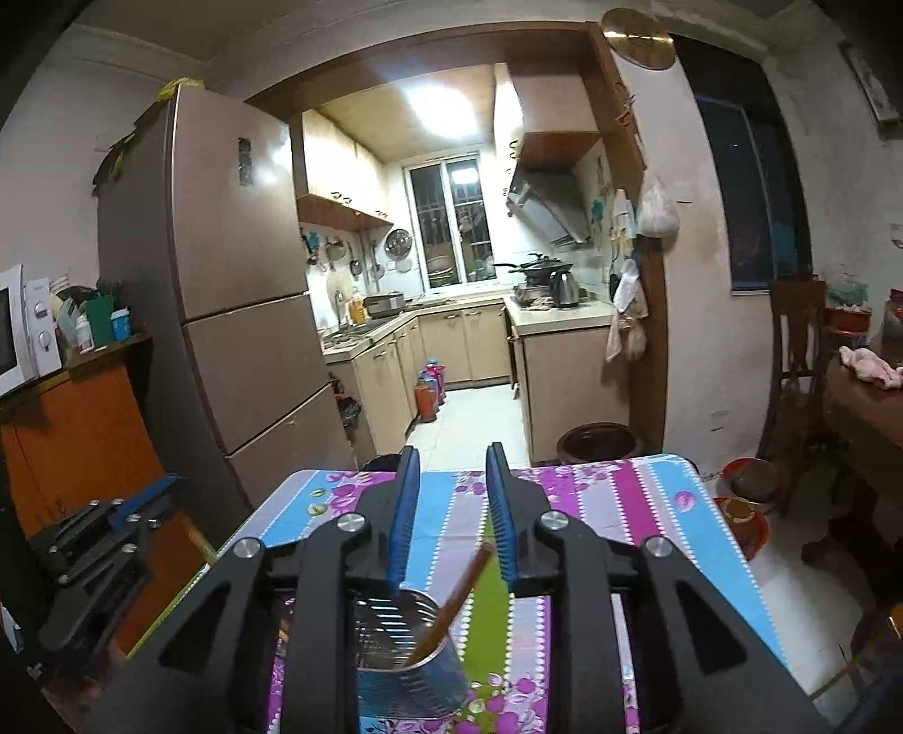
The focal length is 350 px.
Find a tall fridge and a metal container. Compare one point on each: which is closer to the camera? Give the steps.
Tall fridge: pixel (198, 238), depth: about 66.2 cm
Metal container: pixel (381, 304), depth: about 291.9 cm
Compare the depths: 66.2 < 291.9
Closer: tall fridge
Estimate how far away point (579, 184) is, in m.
1.819
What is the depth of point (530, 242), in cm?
316.8
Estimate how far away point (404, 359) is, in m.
2.531
